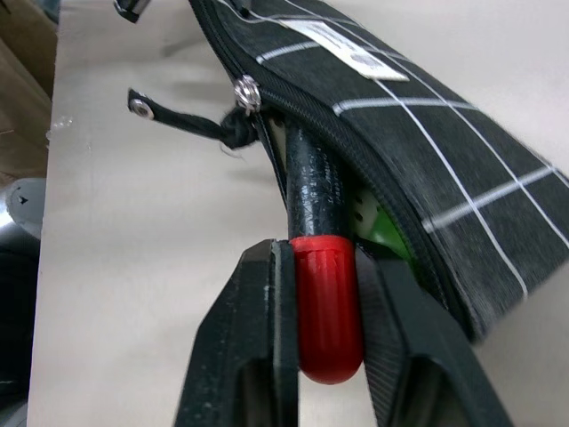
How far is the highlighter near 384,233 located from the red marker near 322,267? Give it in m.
~0.026 m
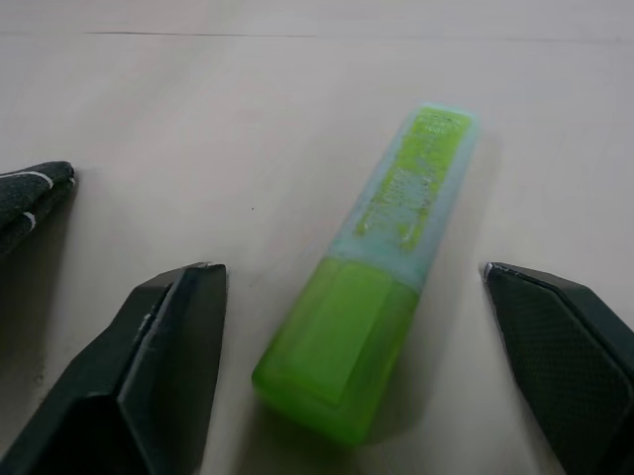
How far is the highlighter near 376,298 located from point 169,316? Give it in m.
~0.043 m
